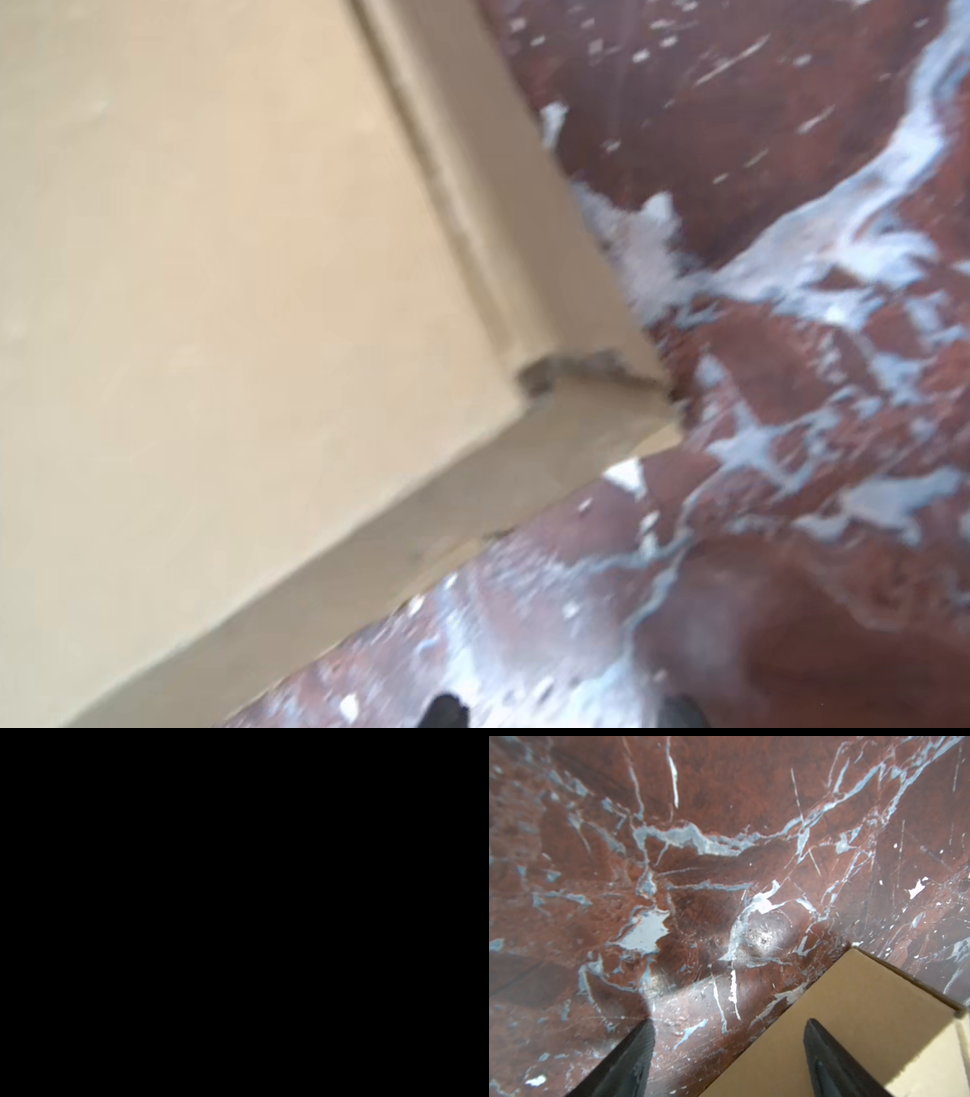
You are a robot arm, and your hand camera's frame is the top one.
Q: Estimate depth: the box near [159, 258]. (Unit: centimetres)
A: 12 centimetres
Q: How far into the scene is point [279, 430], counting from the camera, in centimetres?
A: 10 centimetres
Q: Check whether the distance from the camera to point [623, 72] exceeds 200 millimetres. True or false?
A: false
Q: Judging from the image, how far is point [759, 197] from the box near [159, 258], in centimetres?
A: 10 centimetres
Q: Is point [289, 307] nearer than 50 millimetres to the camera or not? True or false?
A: false
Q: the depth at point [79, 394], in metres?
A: 0.13 metres
